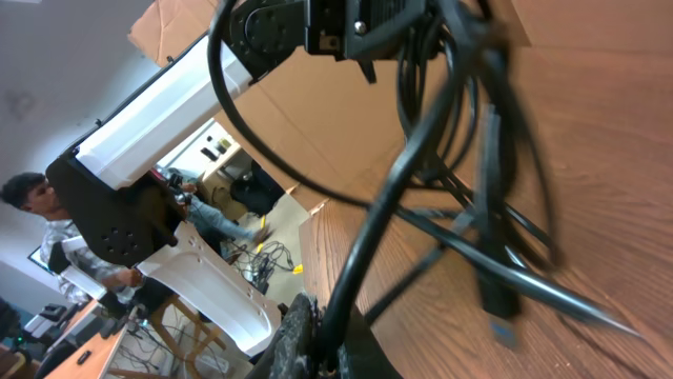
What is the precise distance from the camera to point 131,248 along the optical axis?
355mm

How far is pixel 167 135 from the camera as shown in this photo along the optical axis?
32.4 cm

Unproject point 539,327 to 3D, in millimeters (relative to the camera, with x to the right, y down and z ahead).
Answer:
(247, 168, 406)

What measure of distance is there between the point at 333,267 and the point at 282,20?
592 mm

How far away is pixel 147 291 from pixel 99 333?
273 mm

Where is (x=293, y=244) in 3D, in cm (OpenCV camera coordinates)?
(-34.5, 49.0, 294.9)

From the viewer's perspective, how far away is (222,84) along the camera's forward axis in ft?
0.967

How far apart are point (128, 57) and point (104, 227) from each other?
12.422 ft

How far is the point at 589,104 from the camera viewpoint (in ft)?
1.985

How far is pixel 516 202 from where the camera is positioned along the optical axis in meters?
0.558

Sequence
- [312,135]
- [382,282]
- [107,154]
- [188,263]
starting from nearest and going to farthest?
1. [107,154]
2. [188,263]
3. [382,282]
4. [312,135]

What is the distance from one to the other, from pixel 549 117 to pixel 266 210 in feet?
11.131

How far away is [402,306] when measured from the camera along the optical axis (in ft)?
1.868

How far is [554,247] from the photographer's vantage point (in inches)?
17.42

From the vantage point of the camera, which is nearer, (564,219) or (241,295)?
(241,295)

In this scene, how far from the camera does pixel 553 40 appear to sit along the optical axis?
0.794m

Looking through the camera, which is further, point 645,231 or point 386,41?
point 645,231
